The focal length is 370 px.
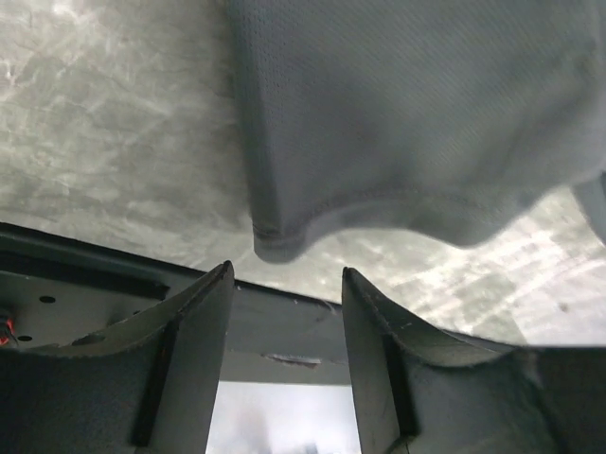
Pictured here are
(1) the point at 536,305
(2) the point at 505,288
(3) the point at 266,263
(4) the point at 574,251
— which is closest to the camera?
(3) the point at 266,263

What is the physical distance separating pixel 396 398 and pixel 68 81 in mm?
116

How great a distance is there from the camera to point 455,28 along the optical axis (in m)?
0.113

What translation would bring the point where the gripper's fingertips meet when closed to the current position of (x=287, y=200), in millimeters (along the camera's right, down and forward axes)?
(0, -29, 3)

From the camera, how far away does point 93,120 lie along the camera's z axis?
0.114 meters

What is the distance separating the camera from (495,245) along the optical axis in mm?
224

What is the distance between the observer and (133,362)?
0.209ft

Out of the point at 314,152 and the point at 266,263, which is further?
the point at 266,263

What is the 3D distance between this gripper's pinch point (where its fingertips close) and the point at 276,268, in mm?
49

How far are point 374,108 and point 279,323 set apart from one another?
15.7 cm

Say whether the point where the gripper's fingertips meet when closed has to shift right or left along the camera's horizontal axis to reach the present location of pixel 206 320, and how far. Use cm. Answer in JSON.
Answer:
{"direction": "left", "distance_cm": 2.2}

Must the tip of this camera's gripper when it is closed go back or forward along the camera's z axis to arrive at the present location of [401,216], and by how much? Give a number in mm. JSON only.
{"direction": "forward", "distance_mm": 27}

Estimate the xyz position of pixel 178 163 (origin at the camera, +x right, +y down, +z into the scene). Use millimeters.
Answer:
(-44, -24, 133)

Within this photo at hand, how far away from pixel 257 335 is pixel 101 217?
0.450ft

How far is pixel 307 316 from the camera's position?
0.798 ft

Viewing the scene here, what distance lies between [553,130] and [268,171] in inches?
4.57

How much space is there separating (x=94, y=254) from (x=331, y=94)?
12.0 centimetres

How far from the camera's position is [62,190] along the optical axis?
0.132 metres

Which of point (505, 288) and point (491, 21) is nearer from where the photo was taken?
point (491, 21)

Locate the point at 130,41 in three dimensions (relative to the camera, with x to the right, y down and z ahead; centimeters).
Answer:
(-4.6, -5.1, 9.9)

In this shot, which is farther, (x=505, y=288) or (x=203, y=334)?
(x=505, y=288)

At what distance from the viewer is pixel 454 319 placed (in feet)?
1.016

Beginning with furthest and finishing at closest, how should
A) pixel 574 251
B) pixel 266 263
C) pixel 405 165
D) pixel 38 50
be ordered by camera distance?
pixel 574 251 → pixel 266 263 → pixel 405 165 → pixel 38 50

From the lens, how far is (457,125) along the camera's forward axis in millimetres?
143

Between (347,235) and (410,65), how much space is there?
8.9 centimetres

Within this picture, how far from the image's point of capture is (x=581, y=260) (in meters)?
0.268

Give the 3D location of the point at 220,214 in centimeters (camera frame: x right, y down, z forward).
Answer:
(-3.5, -0.6, 15.8)
